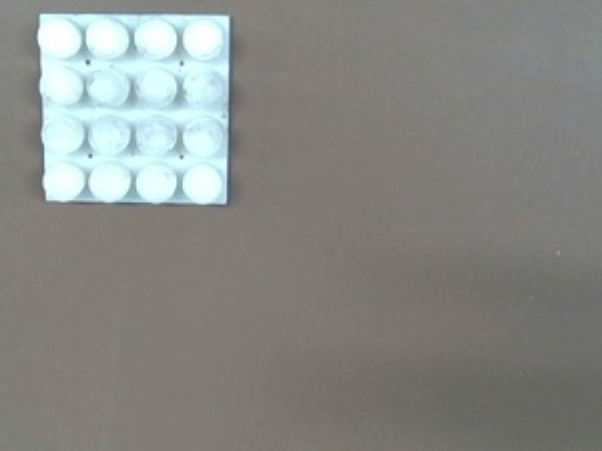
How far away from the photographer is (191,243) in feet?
1.814

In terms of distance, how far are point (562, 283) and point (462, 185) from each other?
104 millimetres

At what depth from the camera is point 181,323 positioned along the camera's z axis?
22.23 inches

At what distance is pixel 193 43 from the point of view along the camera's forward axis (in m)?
0.508

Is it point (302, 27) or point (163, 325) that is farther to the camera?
point (163, 325)

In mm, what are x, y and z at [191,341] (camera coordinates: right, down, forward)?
(-81, 86, 568)

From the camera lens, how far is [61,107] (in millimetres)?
516

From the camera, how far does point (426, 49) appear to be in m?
0.534

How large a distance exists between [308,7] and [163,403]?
1.002 feet

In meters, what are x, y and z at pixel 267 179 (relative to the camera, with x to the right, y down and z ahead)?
(-0.024, -0.032, 0.547)

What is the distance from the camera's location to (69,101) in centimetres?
51.0

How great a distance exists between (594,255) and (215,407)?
295mm

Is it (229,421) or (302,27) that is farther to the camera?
(229,421)

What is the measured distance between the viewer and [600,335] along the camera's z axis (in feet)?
1.924

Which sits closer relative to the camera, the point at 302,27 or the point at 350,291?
the point at 302,27

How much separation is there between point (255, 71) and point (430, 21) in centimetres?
12.1

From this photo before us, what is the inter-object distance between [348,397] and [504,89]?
24.7 cm

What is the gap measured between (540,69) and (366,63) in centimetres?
11.8

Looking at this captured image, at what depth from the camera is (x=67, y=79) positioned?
0.504m

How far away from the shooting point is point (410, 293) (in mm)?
570

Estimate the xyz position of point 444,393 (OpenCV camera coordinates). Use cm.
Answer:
(10.5, 12.5, 58.8)
